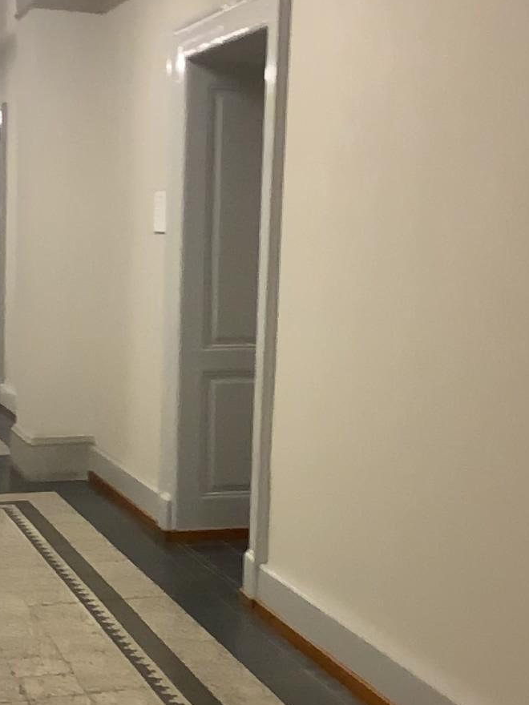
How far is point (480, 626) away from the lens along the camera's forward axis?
12.0ft

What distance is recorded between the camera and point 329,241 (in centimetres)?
465

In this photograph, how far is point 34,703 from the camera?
402 cm

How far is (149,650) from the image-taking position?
4617mm

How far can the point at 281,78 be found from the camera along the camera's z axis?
5.02 metres

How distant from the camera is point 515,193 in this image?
3508mm

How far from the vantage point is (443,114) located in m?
3.87

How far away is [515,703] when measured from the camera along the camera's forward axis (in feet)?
11.4

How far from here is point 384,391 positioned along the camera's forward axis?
4243mm
